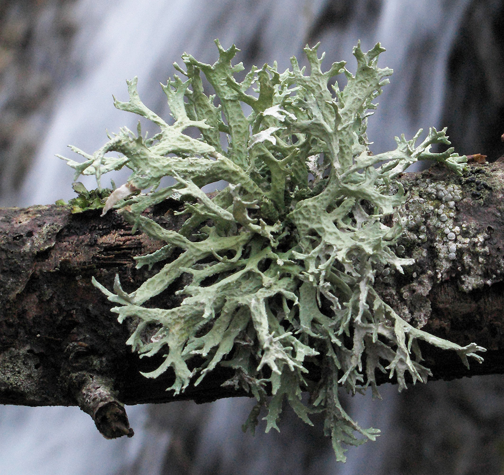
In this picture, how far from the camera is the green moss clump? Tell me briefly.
It's roughly 0.123 m from the lens.
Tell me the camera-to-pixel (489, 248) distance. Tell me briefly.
It's roughly 0.120 m from the lens.
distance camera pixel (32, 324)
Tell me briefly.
Around 0.128 m.
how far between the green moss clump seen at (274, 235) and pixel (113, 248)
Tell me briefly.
It comes to 0.028 m.
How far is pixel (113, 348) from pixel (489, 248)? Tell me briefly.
About 0.066 m, straight-line.
